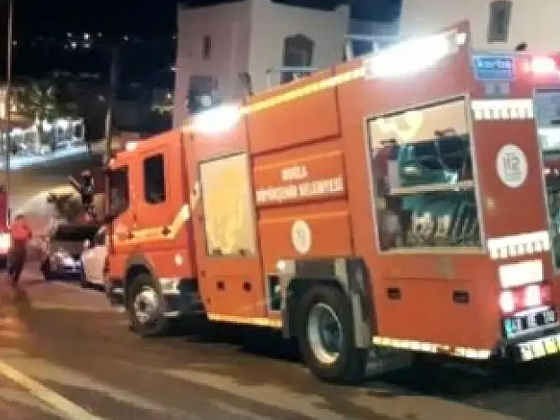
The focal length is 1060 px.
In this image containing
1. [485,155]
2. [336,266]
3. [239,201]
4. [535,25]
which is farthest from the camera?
[535,25]

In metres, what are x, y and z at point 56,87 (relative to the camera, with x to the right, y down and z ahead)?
(-14.82, -8.13, 70.71)

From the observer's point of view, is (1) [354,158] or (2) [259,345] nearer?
(1) [354,158]

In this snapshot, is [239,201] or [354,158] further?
[239,201]

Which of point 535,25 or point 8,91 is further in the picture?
point 8,91

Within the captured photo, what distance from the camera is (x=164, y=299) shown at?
509 inches

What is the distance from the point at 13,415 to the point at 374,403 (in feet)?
9.98

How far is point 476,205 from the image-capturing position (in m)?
8.01

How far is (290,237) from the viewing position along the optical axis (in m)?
10.3

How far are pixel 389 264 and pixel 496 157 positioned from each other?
148cm

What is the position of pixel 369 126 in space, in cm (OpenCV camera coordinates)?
(77, -72, 905)

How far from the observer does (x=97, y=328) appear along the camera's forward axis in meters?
14.7

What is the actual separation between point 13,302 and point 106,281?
13.3 feet

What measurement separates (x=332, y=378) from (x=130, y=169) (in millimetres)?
5290

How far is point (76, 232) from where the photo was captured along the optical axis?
2325cm

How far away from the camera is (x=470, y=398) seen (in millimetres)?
8938

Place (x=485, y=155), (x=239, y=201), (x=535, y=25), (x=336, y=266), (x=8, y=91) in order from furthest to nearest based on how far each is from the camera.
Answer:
1. (x=8, y=91)
2. (x=535, y=25)
3. (x=239, y=201)
4. (x=336, y=266)
5. (x=485, y=155)

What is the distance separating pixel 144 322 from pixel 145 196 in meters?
1.61

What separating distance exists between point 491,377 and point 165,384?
3097 mm

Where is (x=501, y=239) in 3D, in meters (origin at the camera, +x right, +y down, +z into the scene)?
(1.67, 0.22, 7.92)

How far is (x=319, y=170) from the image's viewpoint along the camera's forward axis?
9716 millimetres

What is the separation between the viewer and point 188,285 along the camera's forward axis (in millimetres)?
12672

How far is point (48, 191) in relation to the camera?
46662 mm
